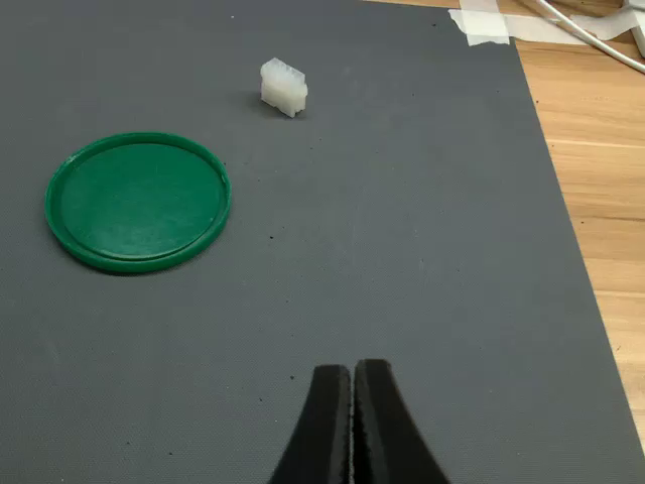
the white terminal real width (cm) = 3.0
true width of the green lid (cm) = 8.5
